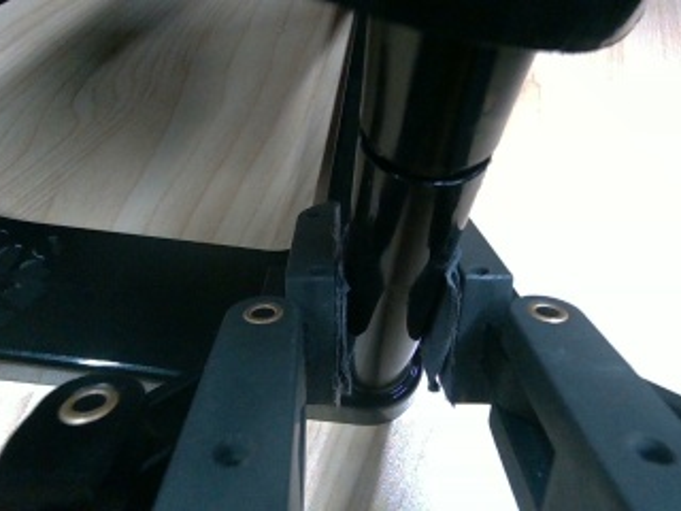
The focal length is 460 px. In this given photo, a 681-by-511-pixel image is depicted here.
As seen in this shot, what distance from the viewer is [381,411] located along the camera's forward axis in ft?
0.343

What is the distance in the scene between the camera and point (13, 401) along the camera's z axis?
104 mm

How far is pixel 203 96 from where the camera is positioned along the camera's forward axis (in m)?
0.179

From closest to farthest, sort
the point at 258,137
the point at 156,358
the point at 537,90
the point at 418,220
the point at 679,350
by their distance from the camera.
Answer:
the point at 418,220 → the point at 156,358 → the point at 679,350 → the point at 258,137 → the point at 537,90

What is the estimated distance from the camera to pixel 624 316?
0.132 meters

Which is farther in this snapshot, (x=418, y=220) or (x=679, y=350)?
(x=679, y=350)

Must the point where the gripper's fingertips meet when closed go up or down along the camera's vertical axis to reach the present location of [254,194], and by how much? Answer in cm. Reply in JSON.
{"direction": "up", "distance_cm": 2.2}

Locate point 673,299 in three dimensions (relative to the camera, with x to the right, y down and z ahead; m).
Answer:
(0.100, 0.013, 0.136)

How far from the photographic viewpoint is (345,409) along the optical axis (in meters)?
0.100

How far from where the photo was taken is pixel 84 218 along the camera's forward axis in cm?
14.3

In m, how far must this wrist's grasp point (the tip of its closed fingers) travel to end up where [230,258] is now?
0.040

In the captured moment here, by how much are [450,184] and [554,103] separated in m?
0.155

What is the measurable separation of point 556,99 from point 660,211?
2.52 inches

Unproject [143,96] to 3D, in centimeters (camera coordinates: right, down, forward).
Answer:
(-7.5, -6.1, 17.7)

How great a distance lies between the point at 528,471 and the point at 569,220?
108 millimetres

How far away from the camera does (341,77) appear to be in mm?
191

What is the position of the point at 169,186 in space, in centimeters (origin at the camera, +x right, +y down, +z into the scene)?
(-5.6, -2.3, 15.2)

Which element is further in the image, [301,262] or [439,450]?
[439,450]

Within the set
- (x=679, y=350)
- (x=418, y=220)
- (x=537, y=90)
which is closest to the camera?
(x=418, y=220)

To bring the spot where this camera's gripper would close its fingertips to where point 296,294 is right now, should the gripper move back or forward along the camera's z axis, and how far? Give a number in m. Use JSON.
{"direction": "back", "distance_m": 0.033}

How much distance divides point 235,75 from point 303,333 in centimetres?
14.7

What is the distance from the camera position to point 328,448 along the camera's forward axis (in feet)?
0.346

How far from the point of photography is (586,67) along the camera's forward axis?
0.206 meters

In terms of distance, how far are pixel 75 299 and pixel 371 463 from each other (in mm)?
77

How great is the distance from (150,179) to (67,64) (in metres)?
0.078

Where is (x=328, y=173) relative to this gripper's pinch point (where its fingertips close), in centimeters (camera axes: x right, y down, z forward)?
(-1.6, -3.0, 4.8)

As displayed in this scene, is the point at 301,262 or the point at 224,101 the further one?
the point at 224,101
